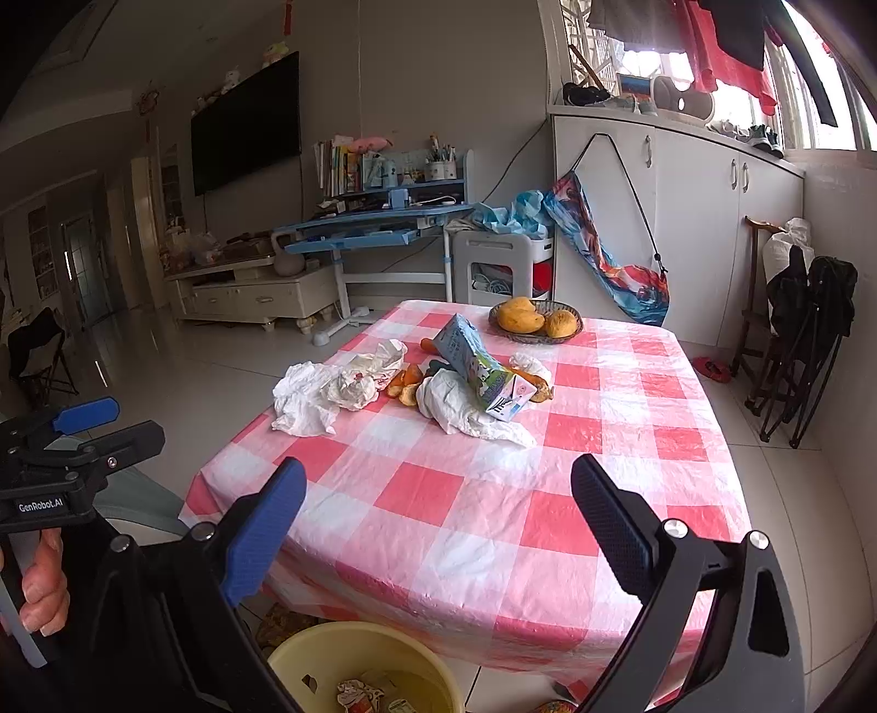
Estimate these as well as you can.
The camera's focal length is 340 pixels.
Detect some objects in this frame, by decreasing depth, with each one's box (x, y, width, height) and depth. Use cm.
black flat-screen television: [190, 52, 111, 143], 148.0 cm
gray plastic stool: [453, 230, 101, 76], 118.6 cm
yellow mango: [500, 297, 36, 15], 52.1 cm
yellow mango: [497, 309, 48, 25], 47.7 cm
yellow mango: [545, 309, 33, 29], 46.4 cm
crumpled white tissue: [509, 351, 44, 37], 40.0 cm
crumpled white tissue: [271, 361, 70, 76], 33.9 cm
crumpled white tissue: [322, 339, 85, 72], 33.2 cm
crumpled white tissue: [416, 369, 121, 79], 32.1 cm
blue milk carton: [433, 314, 104, 108], 29.6 cm

